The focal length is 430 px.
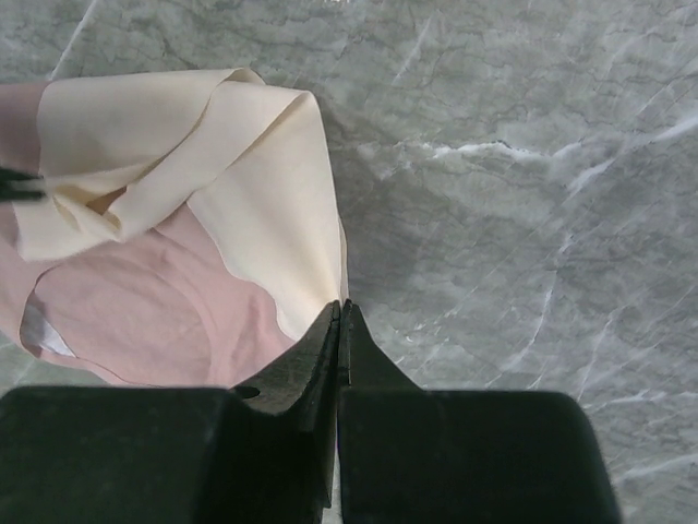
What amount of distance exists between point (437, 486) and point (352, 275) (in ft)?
0.663

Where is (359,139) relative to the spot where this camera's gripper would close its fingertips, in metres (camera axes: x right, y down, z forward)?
(0.006, -0.075, 0.052)

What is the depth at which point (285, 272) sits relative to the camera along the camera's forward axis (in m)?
0.201

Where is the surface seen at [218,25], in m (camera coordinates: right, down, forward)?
(-0.062, -0.105, 0.191)

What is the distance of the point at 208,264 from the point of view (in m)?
0.233

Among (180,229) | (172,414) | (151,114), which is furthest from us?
(180,229)

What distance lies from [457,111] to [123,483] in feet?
0.621

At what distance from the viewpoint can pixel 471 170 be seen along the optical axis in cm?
19.9

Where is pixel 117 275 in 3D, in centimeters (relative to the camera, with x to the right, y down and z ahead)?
(-14.4, 1.0, 25.5)

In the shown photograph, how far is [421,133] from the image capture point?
0.643 feet

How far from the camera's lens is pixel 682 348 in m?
0.218

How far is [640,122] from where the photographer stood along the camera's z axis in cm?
17.9

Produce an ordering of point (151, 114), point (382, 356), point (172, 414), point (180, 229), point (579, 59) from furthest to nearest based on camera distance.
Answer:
1. point (180, 229)
2. point (151, 114)
3. point (579, 59)
4. point (382, 356)
5. point (172, 414)

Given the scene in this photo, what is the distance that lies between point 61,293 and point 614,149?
31.8 centimetres

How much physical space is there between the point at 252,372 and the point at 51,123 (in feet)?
0.543

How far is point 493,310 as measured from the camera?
226mm

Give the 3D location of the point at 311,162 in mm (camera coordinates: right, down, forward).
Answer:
(-20, -43, 190)

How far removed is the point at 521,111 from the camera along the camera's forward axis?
185 millimetres

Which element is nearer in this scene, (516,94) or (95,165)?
(516,94)

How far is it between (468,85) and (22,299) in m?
0.292

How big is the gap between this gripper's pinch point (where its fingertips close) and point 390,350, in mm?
106

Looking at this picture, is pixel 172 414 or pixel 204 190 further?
pixel 204 190

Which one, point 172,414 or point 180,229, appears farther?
point 180,229

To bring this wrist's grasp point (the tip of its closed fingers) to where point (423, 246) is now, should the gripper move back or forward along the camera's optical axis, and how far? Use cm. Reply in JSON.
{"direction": "forward", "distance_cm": 6.8}

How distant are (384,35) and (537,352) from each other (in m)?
0.176

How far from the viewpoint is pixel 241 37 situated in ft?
0.628

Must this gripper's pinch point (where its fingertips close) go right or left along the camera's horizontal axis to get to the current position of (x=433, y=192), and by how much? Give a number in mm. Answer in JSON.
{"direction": "right", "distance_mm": 42}
